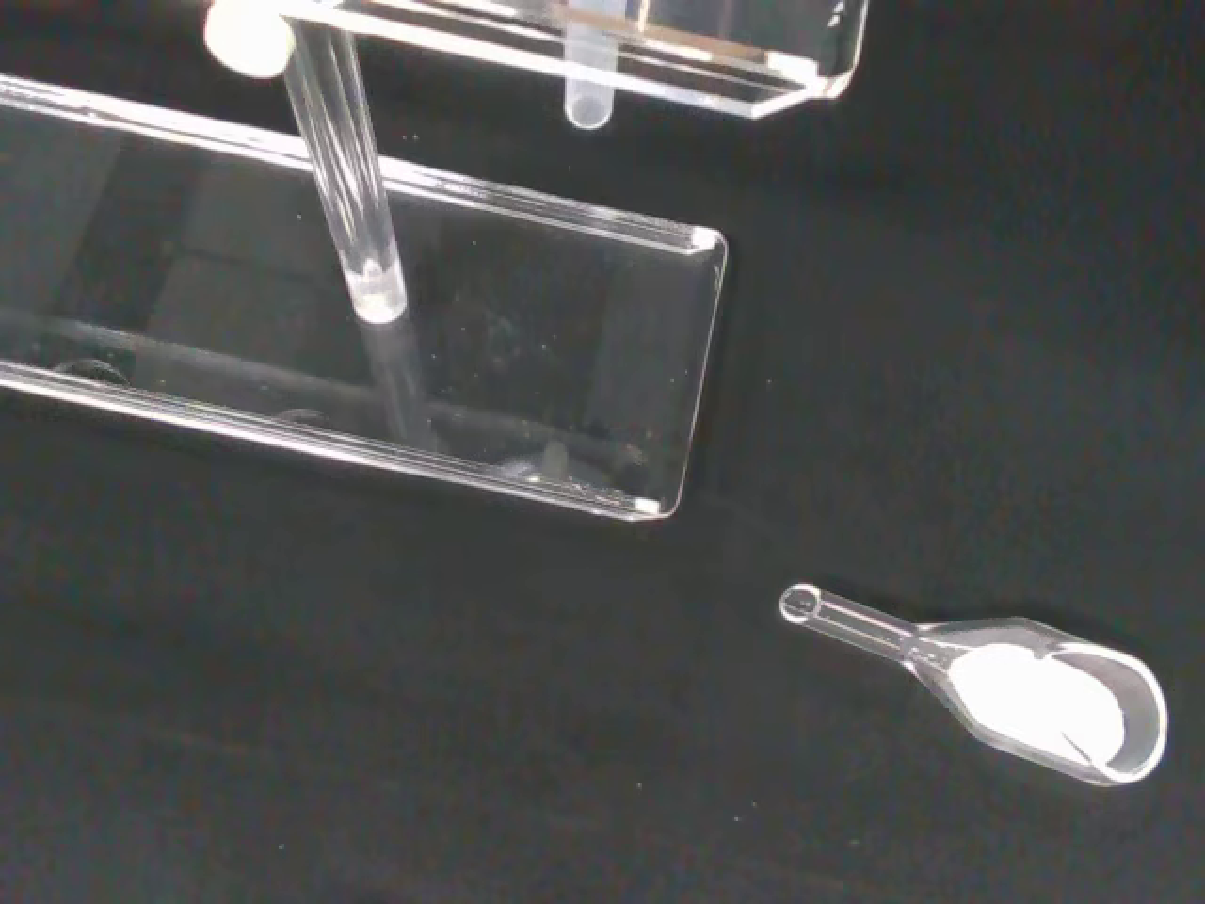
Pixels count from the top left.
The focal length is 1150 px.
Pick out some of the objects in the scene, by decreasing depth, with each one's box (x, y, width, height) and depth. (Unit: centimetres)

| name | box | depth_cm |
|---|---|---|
| clear acrylic box | [0, 77, 727, 443] | 34.6 |
| clear plastic scoop | [779, 584, 388, 201] | 31.8 |
| white powder | [949, 644, 177, 119] | 31.8 |

